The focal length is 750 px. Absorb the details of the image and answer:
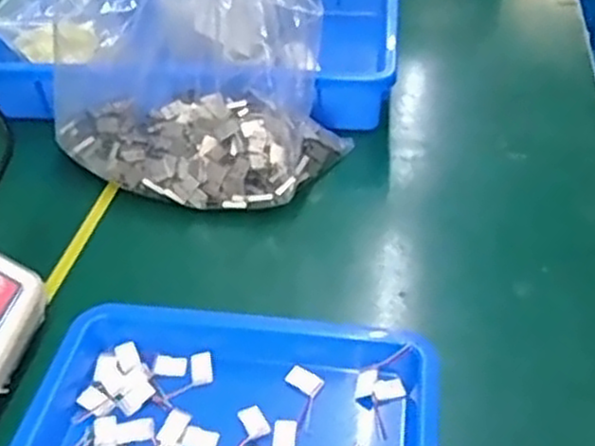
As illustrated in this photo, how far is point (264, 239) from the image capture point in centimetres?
57.5

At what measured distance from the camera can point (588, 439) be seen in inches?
16.27

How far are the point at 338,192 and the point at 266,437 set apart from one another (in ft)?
0.771

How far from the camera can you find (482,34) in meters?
0.944

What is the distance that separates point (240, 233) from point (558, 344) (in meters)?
0.241

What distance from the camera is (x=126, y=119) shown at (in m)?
0.612

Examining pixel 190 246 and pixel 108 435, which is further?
pixel 190 246

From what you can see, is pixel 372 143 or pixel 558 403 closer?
pixel 558 403

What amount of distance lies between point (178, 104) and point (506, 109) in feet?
0.913

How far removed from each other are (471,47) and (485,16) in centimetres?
4.7

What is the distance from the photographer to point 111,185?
0.576 metres

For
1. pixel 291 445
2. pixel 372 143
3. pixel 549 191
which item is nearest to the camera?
pixel 291 445

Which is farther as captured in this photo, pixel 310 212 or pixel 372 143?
pixel 372 143

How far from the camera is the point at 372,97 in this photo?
0.621 metres

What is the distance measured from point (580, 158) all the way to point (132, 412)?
400 mm

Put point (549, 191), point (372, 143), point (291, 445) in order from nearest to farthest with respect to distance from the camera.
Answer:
point (291, 445), point (549, 191), point (372, 143)

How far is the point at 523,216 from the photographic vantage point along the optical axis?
0.552m

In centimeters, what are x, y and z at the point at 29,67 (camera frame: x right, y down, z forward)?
(-22.7, -13.2, 62.8)

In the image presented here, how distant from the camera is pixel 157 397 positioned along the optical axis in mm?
442

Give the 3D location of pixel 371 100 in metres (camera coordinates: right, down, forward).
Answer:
(0.063, -0.103, 0.624)

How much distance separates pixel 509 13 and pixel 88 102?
0.558m

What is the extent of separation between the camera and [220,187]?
1.835 feet

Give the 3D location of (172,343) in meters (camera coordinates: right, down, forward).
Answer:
(-0.076, 0.072, 0.466)
